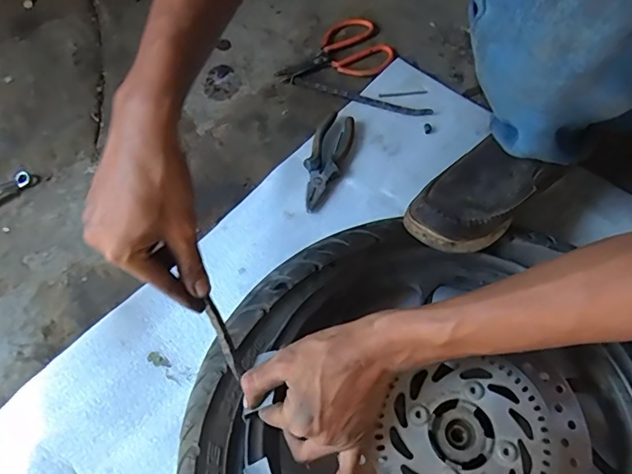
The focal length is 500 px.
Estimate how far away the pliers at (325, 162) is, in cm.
68.3
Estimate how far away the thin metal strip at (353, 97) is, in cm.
73.8
